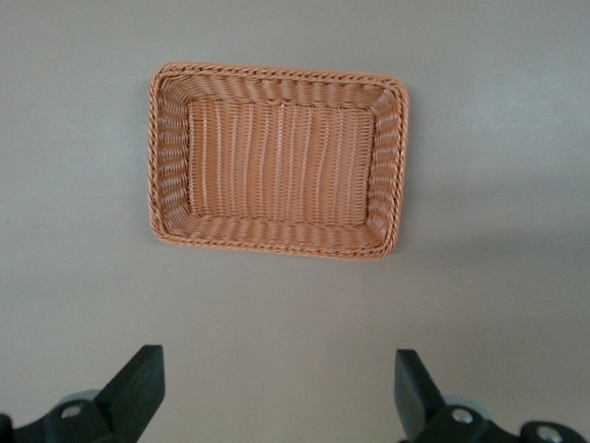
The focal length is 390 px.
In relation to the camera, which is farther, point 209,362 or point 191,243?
point 209,362

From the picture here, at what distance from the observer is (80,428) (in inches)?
3.86

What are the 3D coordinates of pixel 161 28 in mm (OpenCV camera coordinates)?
(-192, -278, 570)

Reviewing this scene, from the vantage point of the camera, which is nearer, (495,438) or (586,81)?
(495,438)

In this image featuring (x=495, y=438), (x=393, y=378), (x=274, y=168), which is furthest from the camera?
(x=393, y=378)

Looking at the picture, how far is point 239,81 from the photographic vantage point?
53.2 centimetres

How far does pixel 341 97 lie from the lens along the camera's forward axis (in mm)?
545

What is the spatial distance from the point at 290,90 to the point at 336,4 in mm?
141

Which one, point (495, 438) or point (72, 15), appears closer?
point (495, 438)

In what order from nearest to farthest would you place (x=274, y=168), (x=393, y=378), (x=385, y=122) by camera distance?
(x=385, y=122) → (x=274, y=168) → (x=393, y=378)

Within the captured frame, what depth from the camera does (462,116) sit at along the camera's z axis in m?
0.562

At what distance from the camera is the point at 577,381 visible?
60.9 cm

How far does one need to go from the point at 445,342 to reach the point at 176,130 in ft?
1.714

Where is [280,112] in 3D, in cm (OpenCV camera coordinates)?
(-2.0, -15.9, 57.5)

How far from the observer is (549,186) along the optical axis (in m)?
0.569

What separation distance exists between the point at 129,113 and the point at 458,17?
1.623ft

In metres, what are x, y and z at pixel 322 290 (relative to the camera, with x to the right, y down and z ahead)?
(0.043, 0.107, 0.615)

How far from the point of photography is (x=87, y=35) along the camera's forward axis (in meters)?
0.578

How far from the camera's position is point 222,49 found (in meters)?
0.569

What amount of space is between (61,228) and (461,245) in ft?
2.045

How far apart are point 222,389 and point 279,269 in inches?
8.96

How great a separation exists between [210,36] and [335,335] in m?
0.489

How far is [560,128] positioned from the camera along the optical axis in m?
0.555
